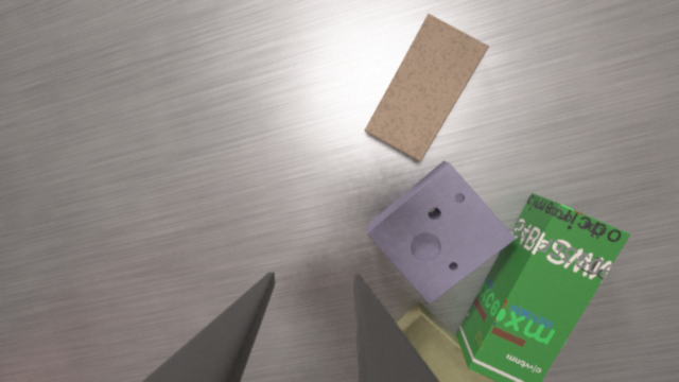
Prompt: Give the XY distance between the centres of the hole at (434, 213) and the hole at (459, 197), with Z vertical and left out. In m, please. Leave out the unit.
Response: 0.018

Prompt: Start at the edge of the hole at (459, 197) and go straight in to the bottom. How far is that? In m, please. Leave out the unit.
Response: 0.004

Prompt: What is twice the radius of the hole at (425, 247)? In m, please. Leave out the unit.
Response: 0.019

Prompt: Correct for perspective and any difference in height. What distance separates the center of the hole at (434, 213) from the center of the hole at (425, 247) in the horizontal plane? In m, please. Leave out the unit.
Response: 0.022

